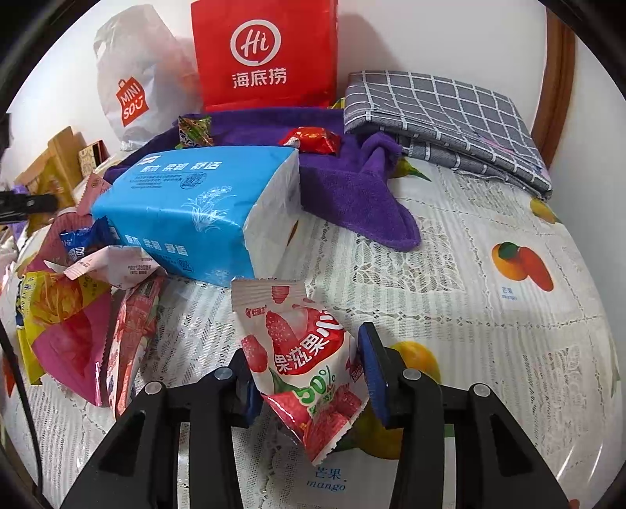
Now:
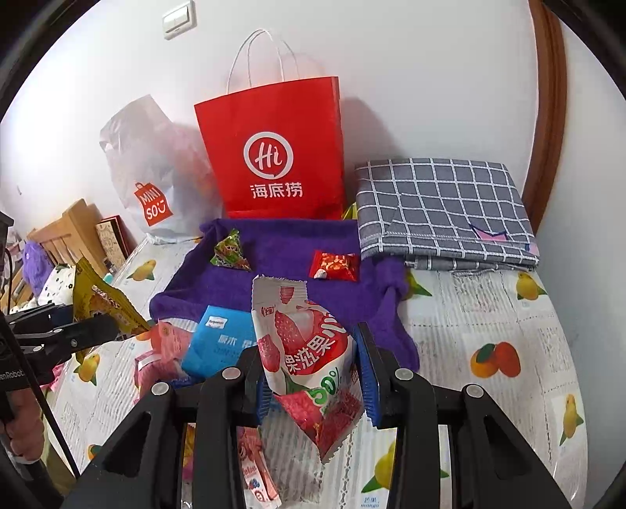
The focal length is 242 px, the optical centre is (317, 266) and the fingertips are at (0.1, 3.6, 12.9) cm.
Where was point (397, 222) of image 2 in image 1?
[390, 106]
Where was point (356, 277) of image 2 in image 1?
[336, 150]
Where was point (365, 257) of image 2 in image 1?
[349, 129]
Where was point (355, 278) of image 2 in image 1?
[334, 150]
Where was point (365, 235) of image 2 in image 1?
[351, 111]
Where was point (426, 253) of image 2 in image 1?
[423, 133]
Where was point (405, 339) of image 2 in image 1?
[400, 210]
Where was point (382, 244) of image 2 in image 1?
[370, 115]
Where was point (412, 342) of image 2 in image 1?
[409, 215]
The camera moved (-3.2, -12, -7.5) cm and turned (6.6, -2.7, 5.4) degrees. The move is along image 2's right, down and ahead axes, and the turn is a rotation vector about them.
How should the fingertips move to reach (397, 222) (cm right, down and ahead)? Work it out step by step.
Match in image 1: (390, 106)
Lens distortion: too large to triangulate
Estimated depth ~ 34.7 cm
Right of the camera ~ 12.0 cm
Down from the camera ~ -6.6 cm
From the fingertips = (right, down, depth) - fingertips = (12.0, -6.6, 34.7) - (0.1, 3.6, 12.9) = (11.9, -10.2, 21.8) cm
Would the fingertips close on that exact spot? no
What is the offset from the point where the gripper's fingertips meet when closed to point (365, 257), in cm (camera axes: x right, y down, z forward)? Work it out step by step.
Match in image 1: (349, 129)
Lens distortion: too large to triangulate
Estimated depth ~ 33.7 cm
Right of the camera = (x - centre x) * depth / focal length = (365 - 317) * 33.7 / 242 = 6.7 cm
Down from the camera = (y - centre y) * depth / focal length = (257 - 266) * 33.7 / 242 = -1.3 cm
From the fingertips = (right, down, depth) - fingertips = (6.7, -1.3, 33.7) - (0.1, 3.6, 12.9) = (6.6, -4.9, 20.8) cm
Would the fingertips close on that exact spot? no
